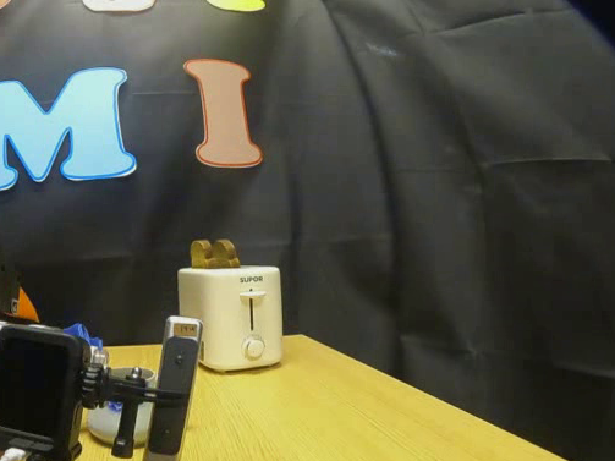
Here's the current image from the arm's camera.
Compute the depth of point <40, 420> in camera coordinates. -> It's about 4.9 inches away.
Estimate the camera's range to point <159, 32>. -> 31.7 inches from the camera.
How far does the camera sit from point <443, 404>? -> Roughly 16.4 inches from the viewpoint.
